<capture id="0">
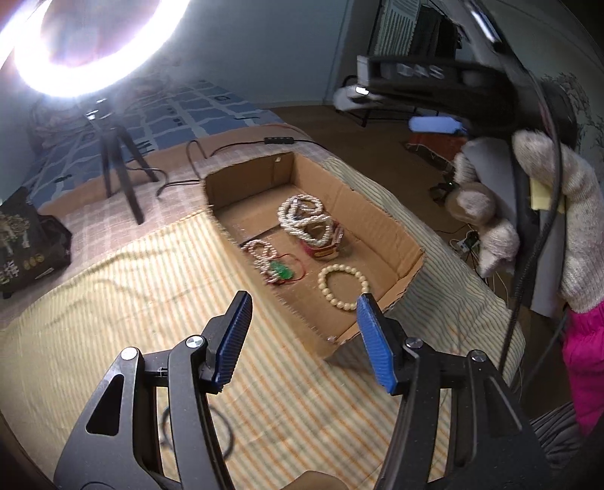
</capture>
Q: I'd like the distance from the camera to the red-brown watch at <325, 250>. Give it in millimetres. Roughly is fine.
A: 282mm
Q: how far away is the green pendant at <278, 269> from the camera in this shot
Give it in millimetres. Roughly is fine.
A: 270mm
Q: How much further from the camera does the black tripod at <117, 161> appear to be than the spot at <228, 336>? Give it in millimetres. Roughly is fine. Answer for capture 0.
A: 168mm
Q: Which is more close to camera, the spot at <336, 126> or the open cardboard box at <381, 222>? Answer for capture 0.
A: the open cardboard box at <381, 222>
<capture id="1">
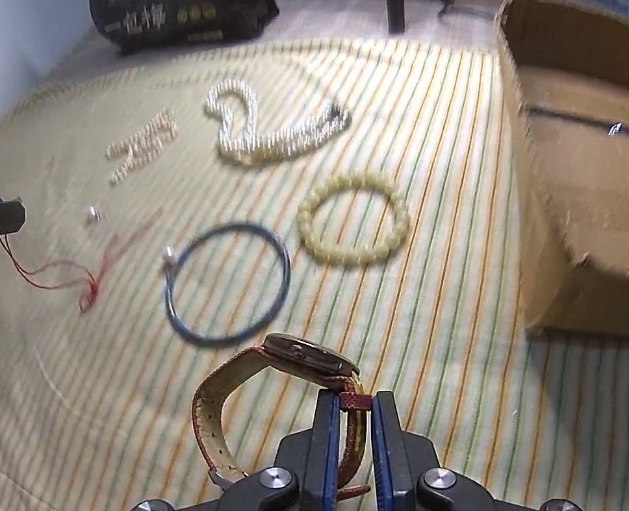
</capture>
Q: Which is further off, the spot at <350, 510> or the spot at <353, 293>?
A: the spot at <353, 293>
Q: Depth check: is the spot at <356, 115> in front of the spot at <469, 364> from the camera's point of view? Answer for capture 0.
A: nope
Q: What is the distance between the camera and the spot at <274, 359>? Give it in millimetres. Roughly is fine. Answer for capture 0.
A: 207mm
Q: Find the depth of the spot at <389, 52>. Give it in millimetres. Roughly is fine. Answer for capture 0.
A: 1353mm
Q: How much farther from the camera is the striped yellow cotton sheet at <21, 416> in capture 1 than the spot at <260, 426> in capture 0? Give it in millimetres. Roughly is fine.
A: 25mm
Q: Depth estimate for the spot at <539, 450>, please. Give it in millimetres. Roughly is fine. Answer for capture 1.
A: 130mm
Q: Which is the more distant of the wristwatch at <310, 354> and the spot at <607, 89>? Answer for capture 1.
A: the spot at <607, 89>
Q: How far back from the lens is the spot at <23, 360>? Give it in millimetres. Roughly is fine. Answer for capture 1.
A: 207mm
